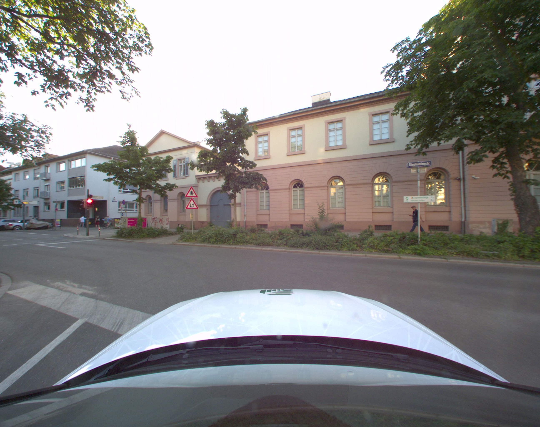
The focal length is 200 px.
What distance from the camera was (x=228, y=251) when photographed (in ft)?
30.3

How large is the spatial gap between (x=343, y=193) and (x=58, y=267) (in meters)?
15.3

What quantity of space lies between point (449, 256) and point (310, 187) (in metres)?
9.82

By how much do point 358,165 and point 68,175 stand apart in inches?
1607

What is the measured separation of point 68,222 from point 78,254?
31.2 meters

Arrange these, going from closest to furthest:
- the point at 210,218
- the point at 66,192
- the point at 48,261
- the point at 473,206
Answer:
the point at 48,261, the point at 473,206, the point at 210,218, the point at 66,192

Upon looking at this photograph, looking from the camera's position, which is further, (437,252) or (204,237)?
(204,237)

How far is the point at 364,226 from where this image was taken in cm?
1421

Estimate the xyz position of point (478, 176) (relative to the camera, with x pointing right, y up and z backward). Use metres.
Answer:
(11.59, 2.00, -11.45)

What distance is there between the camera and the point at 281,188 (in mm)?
16809

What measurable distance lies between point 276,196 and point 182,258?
10485mm

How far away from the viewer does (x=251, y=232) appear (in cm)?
1261

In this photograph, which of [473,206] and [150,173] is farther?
[150,173]

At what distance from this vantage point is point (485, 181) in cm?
1134

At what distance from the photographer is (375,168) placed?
46.2 ft

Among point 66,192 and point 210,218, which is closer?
point 210,218

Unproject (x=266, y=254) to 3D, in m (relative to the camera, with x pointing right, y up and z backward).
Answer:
(-0.31, -1.75, -8.55)

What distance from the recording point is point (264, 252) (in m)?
9.10

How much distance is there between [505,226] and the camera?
937 cm

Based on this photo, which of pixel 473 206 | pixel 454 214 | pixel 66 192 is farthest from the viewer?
pixel 66 192

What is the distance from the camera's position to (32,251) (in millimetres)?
9782

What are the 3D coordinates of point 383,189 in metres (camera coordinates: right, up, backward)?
(7.79, 1.62, -14.31)

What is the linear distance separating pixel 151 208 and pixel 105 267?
19.4 m
